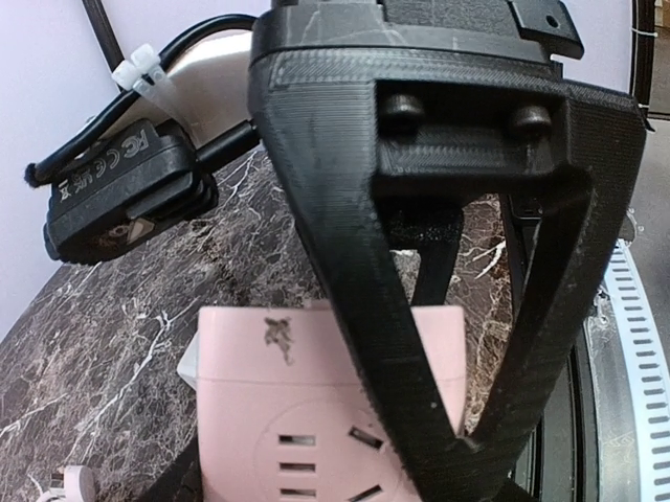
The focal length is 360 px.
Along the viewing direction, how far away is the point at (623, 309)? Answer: 8.6 in.
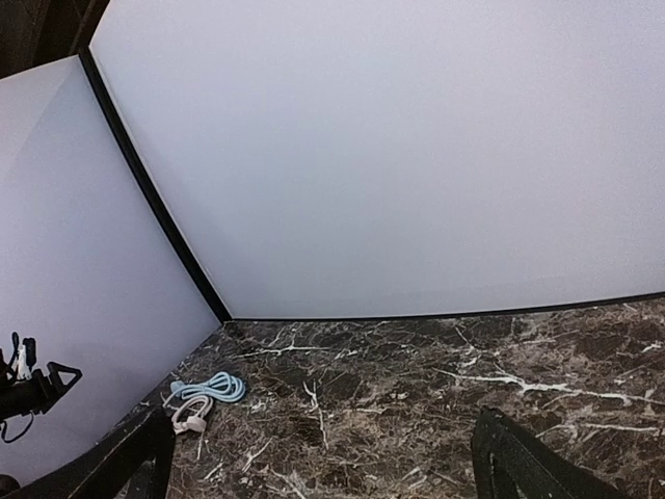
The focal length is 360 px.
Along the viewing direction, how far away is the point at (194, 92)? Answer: 25.6 in.
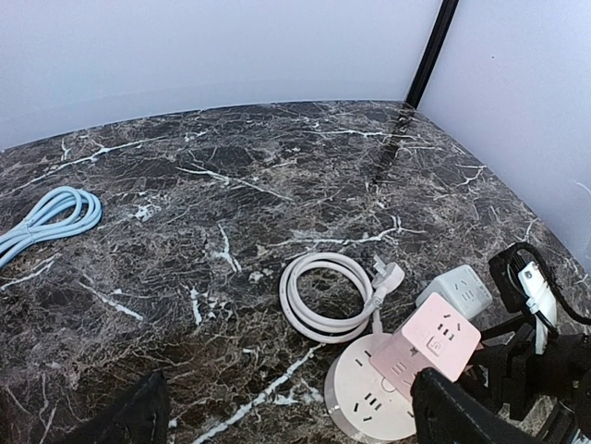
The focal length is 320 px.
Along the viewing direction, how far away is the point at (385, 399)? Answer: 8.9 in.
